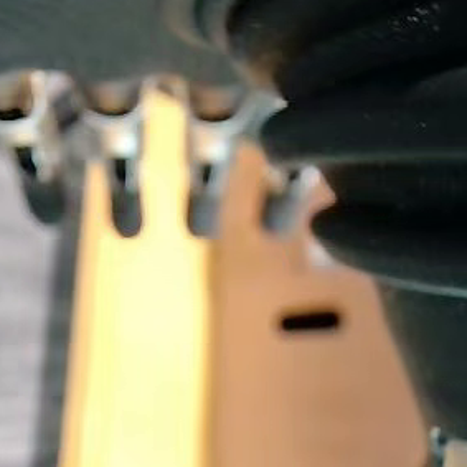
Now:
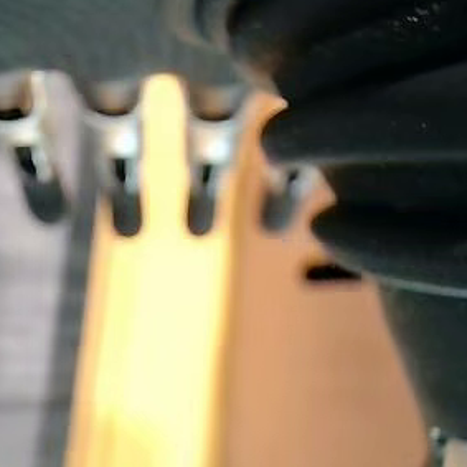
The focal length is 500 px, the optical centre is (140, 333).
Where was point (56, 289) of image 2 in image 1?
[40, 346]
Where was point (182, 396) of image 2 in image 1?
[167, 453]
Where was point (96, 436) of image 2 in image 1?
out of view
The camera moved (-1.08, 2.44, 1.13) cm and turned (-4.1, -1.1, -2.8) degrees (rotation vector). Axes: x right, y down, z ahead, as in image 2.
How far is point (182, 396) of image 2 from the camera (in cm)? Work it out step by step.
In image 1: (167, 453)
Lens distortion: small
With the camera's turn undone = (167, 453) rotated by (4.1, 1.1, 2.8) degrees = (171, 417)
Disparity in y = 417 - 396 = 21 px
Pixels from centre = 417 - 333 = 84 px
Depth = (focal length * move down - pixels from centre * move ahead) / disparity = (500 * 2.44 - 84 * 1.13) / 21 = (1220 - 94.92) / 21 = 1125.08 / 21 = 53.6 cm
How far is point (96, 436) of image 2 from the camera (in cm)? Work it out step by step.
In image 1: out of view, so can't triangulate
Depth ≈ 48.6 cm
